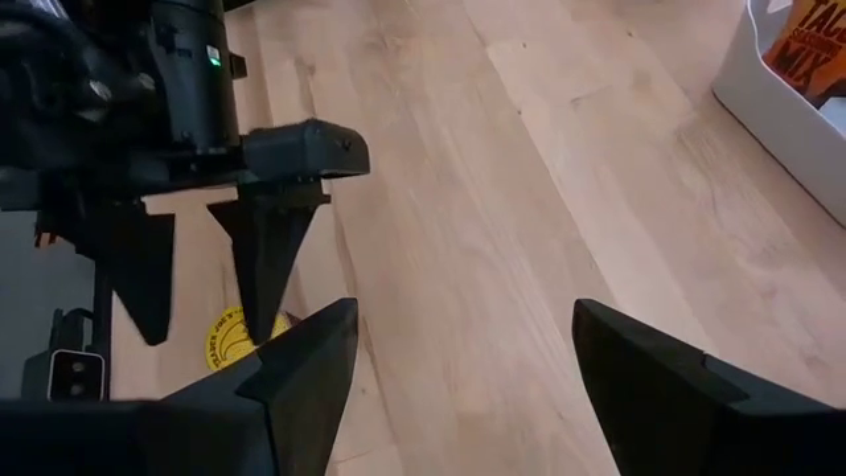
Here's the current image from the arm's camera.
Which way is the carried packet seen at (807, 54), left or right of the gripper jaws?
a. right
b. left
a. right
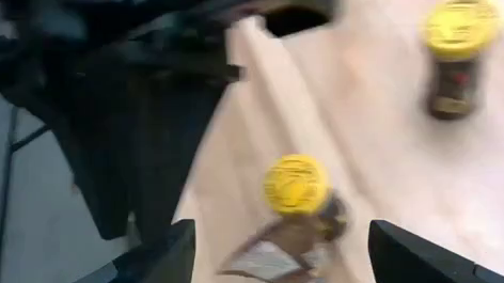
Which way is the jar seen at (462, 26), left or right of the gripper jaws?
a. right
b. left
a. right
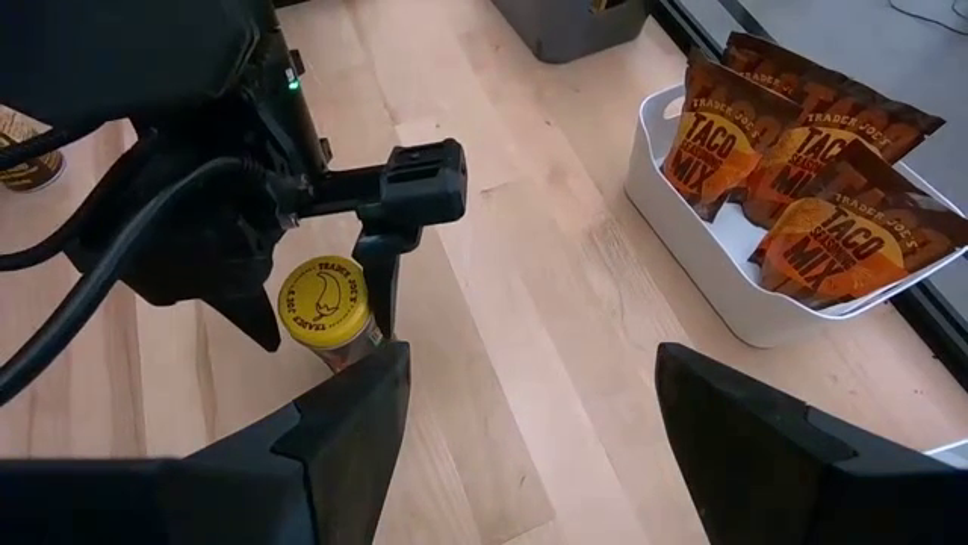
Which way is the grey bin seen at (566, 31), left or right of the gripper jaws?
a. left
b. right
b. right
